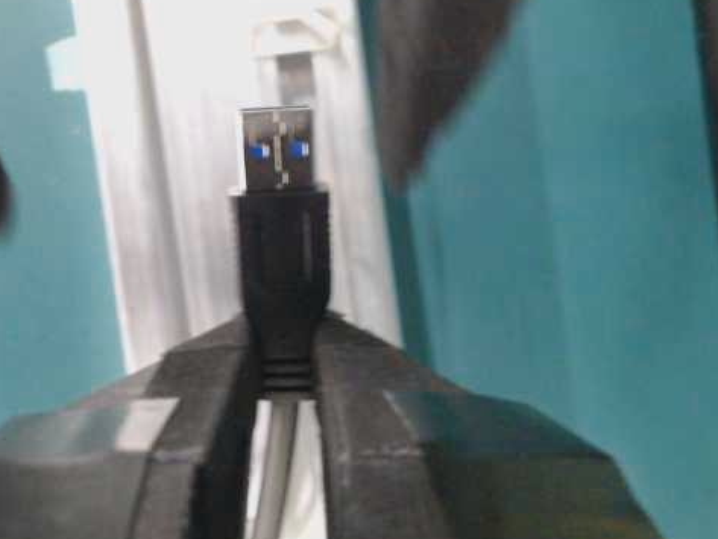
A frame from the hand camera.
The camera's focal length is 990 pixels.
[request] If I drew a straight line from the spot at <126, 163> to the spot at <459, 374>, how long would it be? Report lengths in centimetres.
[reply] 9.5
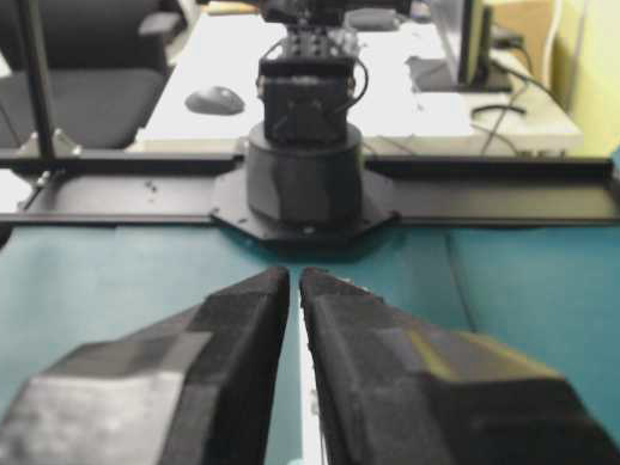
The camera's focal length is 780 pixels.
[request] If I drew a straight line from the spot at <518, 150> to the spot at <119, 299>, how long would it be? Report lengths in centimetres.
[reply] 61.9
